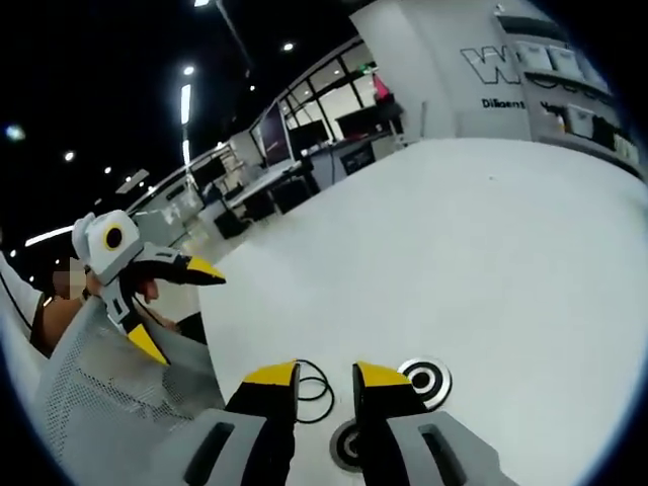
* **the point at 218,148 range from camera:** 4.16 m
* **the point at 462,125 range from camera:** 0.78 m
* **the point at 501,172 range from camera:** 0.35 m
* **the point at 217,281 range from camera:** 0.21 m
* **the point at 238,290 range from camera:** 0.35 m
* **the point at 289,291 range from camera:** 0.30 m
